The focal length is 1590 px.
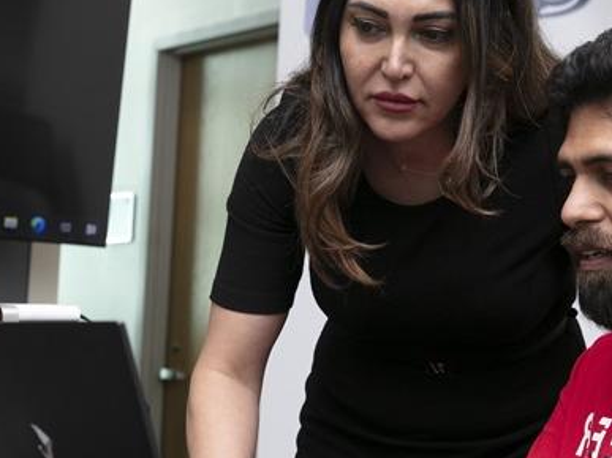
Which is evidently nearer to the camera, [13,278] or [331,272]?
[331,272]

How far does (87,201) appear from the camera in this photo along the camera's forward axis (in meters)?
2.95

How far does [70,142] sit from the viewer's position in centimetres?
293

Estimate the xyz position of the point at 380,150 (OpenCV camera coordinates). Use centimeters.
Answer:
(9, -9, 192)

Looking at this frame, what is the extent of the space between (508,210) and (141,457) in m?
0.93

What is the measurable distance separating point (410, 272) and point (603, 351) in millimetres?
302

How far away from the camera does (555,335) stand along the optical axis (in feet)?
6.35

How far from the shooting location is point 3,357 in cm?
114

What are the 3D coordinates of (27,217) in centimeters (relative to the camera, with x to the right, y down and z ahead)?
(-51, -2, 288)

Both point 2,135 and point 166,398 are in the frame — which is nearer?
point 2,135

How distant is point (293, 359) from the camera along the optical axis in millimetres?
4202

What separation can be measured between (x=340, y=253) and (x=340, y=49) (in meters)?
0.23

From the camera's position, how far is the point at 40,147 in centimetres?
290

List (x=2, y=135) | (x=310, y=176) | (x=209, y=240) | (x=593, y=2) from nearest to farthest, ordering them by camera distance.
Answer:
1. (x=310, y=176)
2. (x=2, y=135)
3. (x=593, y=2)
4. (x=209, y=240)

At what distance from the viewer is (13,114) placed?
113 inches

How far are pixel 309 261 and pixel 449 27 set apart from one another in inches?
14.4

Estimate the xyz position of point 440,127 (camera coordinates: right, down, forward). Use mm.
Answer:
(155, -118, 1868)

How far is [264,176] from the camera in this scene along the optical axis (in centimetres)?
194

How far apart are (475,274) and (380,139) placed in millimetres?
203

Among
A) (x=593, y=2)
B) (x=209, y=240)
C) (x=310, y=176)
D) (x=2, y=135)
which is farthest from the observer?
(x=209, y=240)

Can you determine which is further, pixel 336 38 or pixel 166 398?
pixel 166 398

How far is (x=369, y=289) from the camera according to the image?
186 cm

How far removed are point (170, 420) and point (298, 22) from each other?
2167mm
